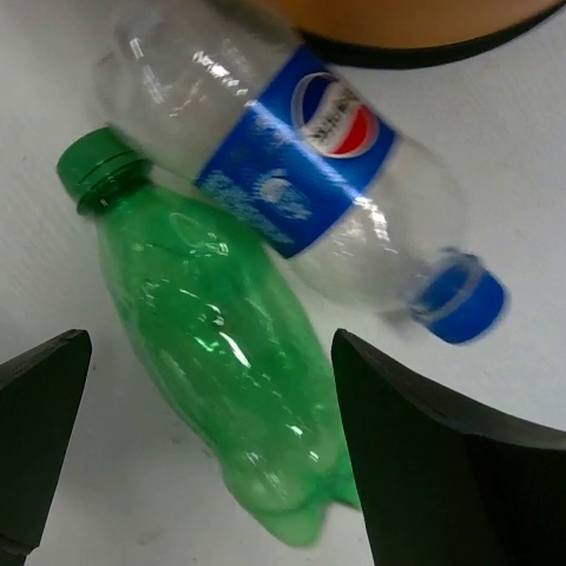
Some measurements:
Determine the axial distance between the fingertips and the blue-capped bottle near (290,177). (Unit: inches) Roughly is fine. Approx. 1 in.
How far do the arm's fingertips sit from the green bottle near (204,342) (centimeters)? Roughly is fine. Approx. 2 cm.
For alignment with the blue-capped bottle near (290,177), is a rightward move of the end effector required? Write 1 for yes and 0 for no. 1
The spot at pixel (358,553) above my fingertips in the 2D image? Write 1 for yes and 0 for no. 0.
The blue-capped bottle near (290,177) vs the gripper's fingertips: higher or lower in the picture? Higher.
